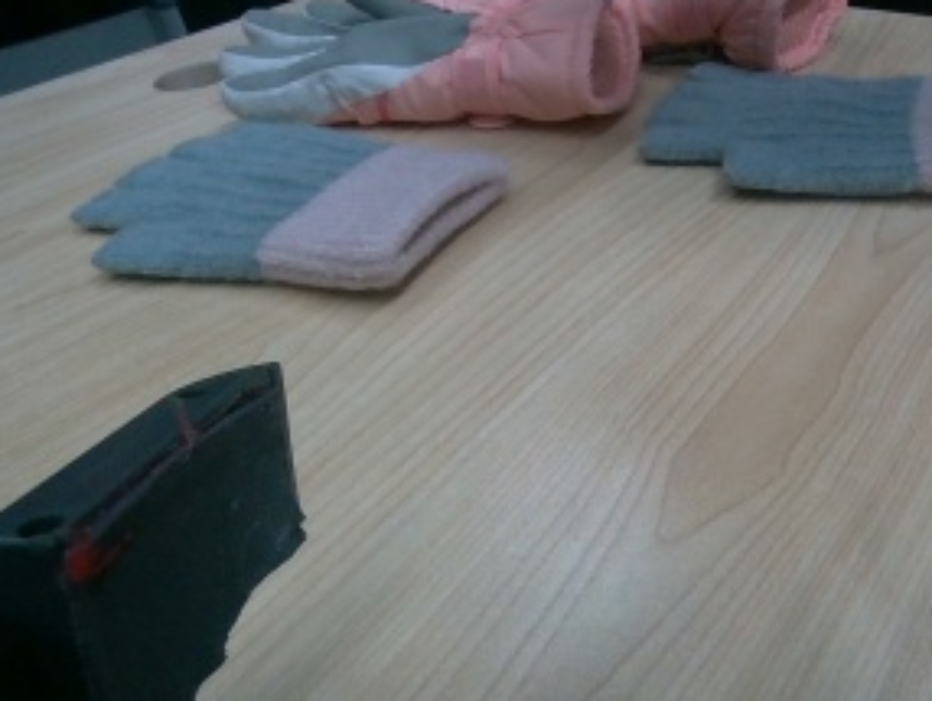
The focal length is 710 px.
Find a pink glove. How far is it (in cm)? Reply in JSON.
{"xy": [767, 17], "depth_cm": 30.2}
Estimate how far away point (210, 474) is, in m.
0.07
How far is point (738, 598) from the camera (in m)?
0.14
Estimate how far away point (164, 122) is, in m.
0.36
